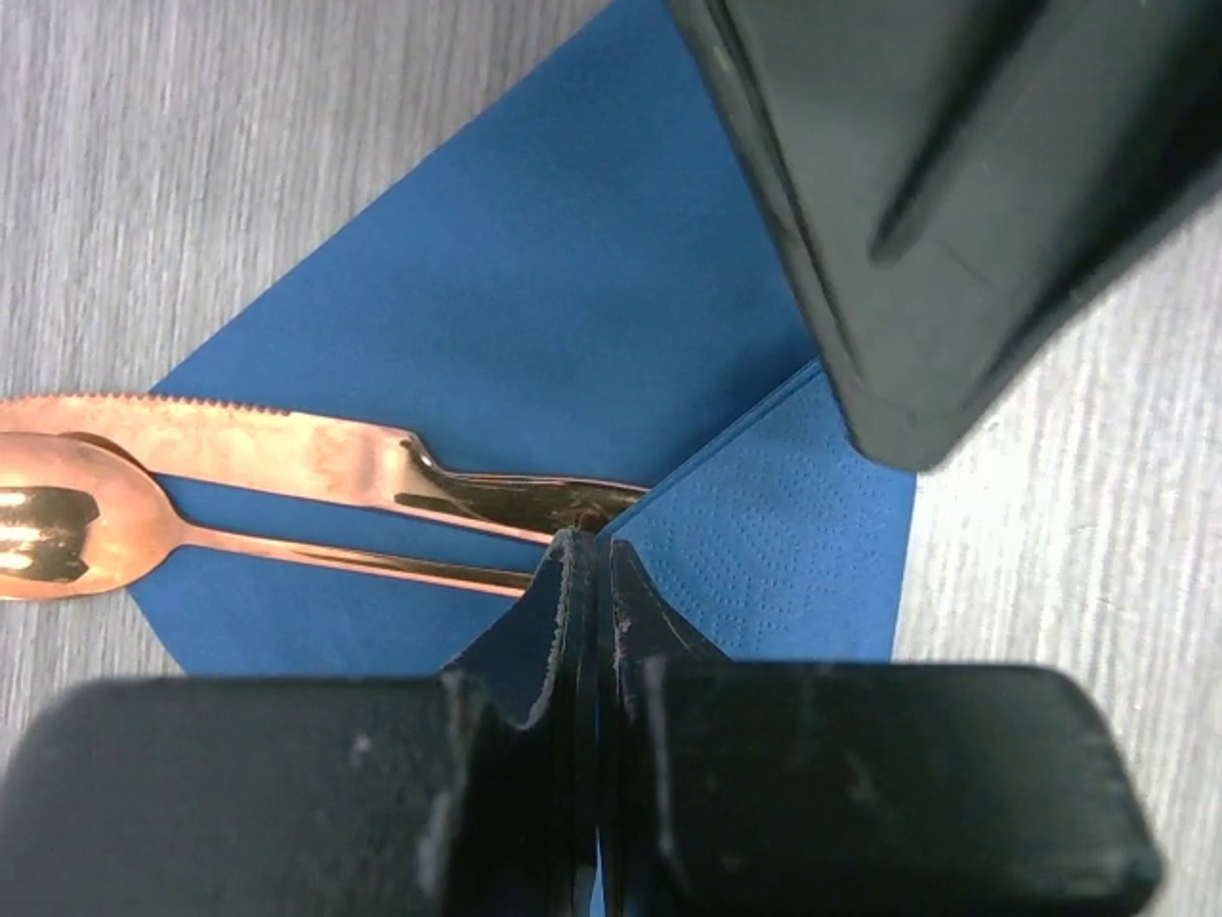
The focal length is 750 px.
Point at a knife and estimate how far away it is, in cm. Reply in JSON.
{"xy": [291, 453], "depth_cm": 17.3}
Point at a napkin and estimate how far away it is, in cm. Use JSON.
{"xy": [562, 300], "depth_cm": 17.0}
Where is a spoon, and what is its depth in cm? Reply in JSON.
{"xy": [90, 524], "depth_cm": 16.4}
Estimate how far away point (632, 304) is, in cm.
16.9
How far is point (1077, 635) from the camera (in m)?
0.165
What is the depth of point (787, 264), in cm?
9.0
